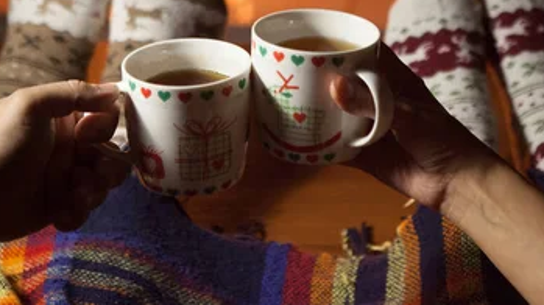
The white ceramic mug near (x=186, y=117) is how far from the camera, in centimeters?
87.3 centimeters
